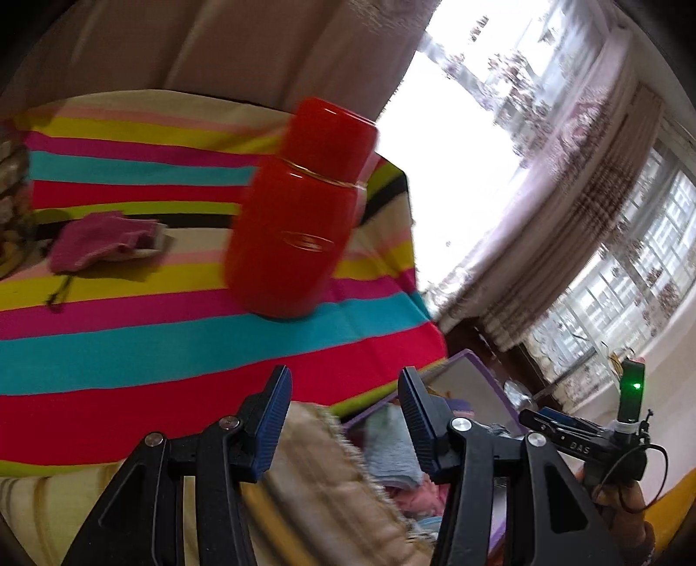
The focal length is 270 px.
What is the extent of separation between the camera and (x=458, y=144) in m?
0.805

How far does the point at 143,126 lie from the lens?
0.343 metres

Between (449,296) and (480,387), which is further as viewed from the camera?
(449,296)

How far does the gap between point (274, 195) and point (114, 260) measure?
0.748 ft

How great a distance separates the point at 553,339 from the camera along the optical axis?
1.504m

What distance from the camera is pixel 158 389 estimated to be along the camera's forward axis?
18.6cm

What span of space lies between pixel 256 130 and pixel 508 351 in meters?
2.106

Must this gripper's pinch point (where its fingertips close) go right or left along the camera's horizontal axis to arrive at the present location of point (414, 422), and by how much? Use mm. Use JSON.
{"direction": "right", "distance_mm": 26}

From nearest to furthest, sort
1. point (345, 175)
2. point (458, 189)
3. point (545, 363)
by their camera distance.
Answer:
point (345, 175) → point (458, 189) → point (545, 363)

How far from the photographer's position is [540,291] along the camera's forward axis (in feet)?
4.440

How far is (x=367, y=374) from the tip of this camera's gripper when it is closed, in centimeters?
18.9

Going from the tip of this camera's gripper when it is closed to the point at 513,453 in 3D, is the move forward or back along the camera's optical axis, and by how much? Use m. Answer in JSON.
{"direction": "back", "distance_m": 0.070}

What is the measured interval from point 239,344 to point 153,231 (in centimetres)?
18.5

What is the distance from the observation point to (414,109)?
25.84 inches

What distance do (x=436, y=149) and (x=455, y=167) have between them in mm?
144

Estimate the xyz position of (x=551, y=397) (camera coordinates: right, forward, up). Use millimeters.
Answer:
(1577, 1483, -742)

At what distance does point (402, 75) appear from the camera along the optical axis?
461 mm

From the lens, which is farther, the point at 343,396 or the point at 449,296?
the point at 449,296

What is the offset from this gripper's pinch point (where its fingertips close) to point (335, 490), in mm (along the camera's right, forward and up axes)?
(-5, 12, -89)

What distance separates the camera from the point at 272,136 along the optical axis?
0.534 meters

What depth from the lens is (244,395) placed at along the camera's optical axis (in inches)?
8.91

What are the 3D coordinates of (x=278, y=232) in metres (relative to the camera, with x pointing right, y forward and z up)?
(-0.058, 0.229, 0.059)

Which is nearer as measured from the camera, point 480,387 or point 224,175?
point 480,387

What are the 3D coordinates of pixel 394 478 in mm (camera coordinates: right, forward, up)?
(55, 241, -194)

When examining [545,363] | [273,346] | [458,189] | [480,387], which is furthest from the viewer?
[545,363]

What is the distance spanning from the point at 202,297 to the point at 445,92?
879 mm

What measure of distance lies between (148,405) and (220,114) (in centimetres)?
56.5
